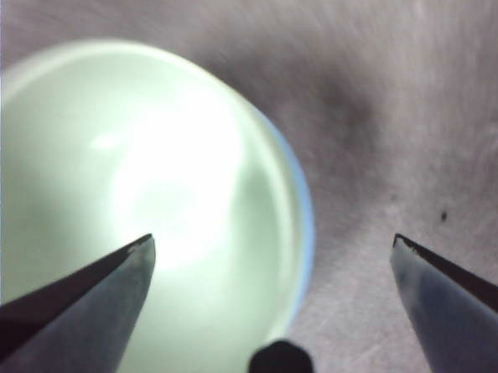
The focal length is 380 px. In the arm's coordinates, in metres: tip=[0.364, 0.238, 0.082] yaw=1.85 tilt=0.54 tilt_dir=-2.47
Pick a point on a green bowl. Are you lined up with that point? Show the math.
Green bowl: pixel (152, 173)
Where the gripper would land: (293, 238)
Error right in the image ≈ -0.080 m
Error up in the image ≈ 0.033 m
Image right, in the arm's axes = (cos(yaw), sin(yaw)) = (cos(1.85), sin(1.85)) = (-0.276, 0.961)
Image up, in the arm's axes = (-sin(yaw), cos(yaw)) = (-0.961, -0.276)
Move = error right × image right + error up × image up = -0.080 × (-0.276, 0.961) + 0.033 × (-0.961, -0.276) = (-0.010, -0.086) m
New position = tip + move = (0.364, 0.238) + (-0.010, -0.086) = (0.354, 0.152) m
Distance to move = √((-0.010)² + (-0.086)²) = 0.087 m
Lined up (within 0.02 m)? 0.087 ≥ 0.02, so no
